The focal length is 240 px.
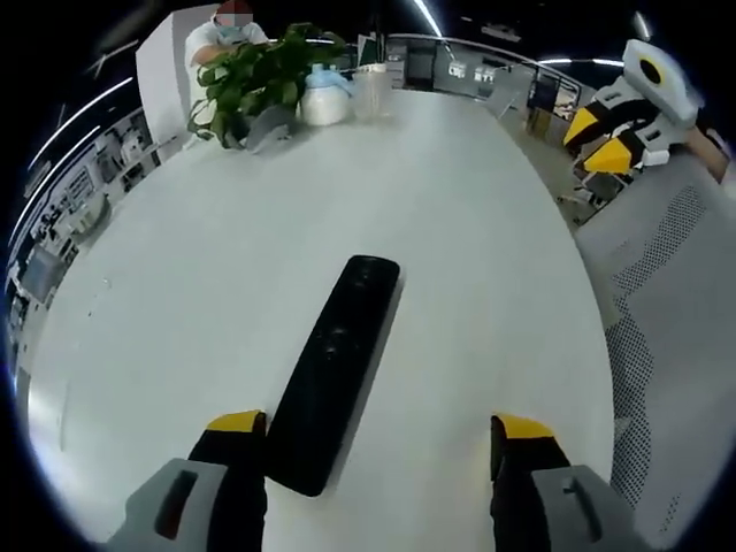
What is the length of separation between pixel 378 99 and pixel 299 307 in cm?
47.1

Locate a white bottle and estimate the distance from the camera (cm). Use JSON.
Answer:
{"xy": [324, 101], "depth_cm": 37.8}

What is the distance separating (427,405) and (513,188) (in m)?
0.299

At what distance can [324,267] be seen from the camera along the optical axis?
0.600 feet

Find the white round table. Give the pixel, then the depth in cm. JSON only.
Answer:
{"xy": [483, 230], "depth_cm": 21.2}

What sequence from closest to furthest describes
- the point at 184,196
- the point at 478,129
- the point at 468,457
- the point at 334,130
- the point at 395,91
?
the point at 468,457 < the point at 184,196 < the point at 334,130 < the point at 478,129 < the point at 395,91

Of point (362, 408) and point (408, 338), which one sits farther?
point (408, 338)

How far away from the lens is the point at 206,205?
255 millimetres

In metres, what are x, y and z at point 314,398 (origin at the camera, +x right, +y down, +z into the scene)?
(-0.035, 0.053, 0.114)

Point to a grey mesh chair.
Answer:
[667, 322]

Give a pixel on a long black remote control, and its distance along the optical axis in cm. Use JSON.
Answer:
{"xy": [339, 366], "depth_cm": 12.6}

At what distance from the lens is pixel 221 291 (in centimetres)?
17.0

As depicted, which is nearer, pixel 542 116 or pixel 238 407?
pixel 238 407

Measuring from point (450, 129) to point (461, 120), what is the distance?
0.494ft

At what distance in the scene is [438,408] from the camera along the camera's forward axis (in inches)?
4.84

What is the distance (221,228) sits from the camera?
220 mm

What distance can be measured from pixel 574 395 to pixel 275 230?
11.25 inches

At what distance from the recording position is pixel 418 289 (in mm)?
171

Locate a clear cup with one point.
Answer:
[370,91]

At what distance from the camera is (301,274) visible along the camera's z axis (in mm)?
179

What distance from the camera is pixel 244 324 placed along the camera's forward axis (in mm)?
153

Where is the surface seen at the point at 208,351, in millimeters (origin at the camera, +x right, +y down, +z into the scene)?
(-124, 40, 139)

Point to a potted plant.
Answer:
[259,75]
